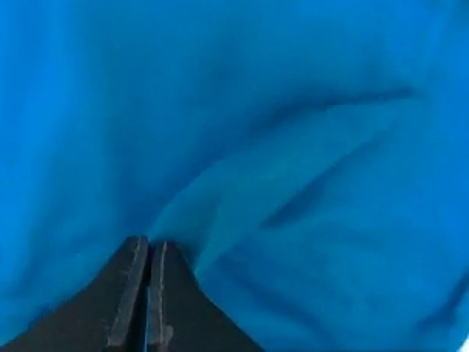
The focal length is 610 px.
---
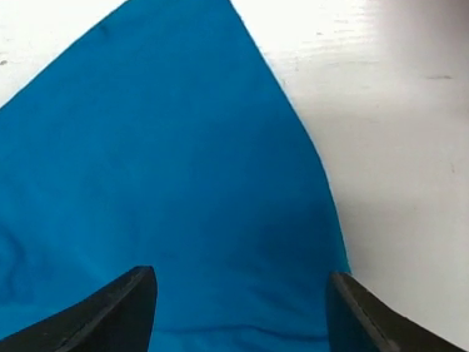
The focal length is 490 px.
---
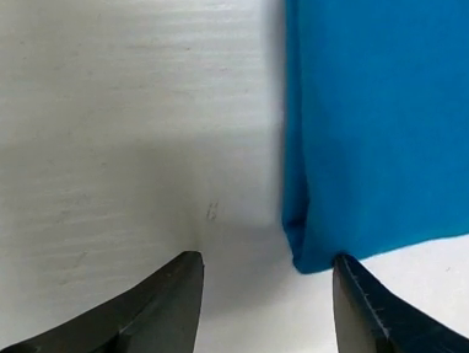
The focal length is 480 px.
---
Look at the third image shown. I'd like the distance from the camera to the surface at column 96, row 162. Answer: 12.8 cm from the camera.
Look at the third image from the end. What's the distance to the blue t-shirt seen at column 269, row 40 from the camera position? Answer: Somewhere near 22.9 cm.
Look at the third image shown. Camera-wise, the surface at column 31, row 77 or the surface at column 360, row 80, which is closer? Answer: The surface at column 31, row 77 is closest.
